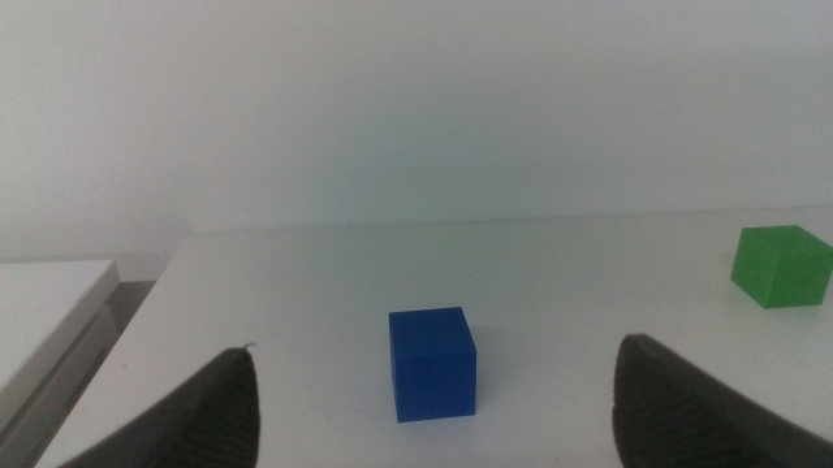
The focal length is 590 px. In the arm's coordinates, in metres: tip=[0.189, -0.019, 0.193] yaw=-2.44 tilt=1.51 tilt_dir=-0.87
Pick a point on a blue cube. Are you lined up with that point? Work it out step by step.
Blue cube: pixel (430, 362)
Going straight down, the gripper lands: below the picture
Offset right in the picture: about 0.005 m
Offset up in the picture: about 0.192 m
Picture right, in the arm's axes = (cos(yaw), sin(yaw)) = (cos(-2.44), sin(-2.44)) = (-0.764, -0.645)
Picture up, in the arm's axes = (-sin(yaw), cos(yaw)) = (0.645, -0.764)
Move = offset right * picture right + offset up * picture up = 0.005 * (-0.764, -0.645) + 0.192 * (0.645, -0.764) = (0.120, -0.150) m
New position = tip + move = (0.189, -0.019) + (0.120, -0.150) = (0.309, -0.169) m
Distance to move = sqrt(0.120^2 + (-0.150)^2) = 0.192 m
Lined up (within 0.02 m)? 0.192 >= 0.02, so no
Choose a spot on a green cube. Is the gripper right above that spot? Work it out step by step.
Green cube: pixel (780, 265)
Going straight down, the gripper lands: below the picture
Offset right in the picture: about 0.280 m
Offset up in the picture: about 0.304 m
Picture right, in the arm's axes = (cos(yaw), sin(yaw)) = (cos(-2.44), sin(-2.44)) = (-0.764, -0.645)
Picture up, in the arm's axes = (-sin(yaw), cos(yaw)) = (0.645, -0.764)
Move = offset right * picture right + offset up * picture up = 0.280 * (-0.764, -0.645) + 0.304 * (0.645, -0.764) = (-0.018, -0.413) m
New position = tip + move = (0.189, -0.019) + (-0.018, -0.413) = (0.171, -0.432) m
Distance to move = sqrt((-0.018)^2 + (-0.413)^2) = 0.413 m
Lined up (within 0.02 m)? 0.413 >= 0.02, so no
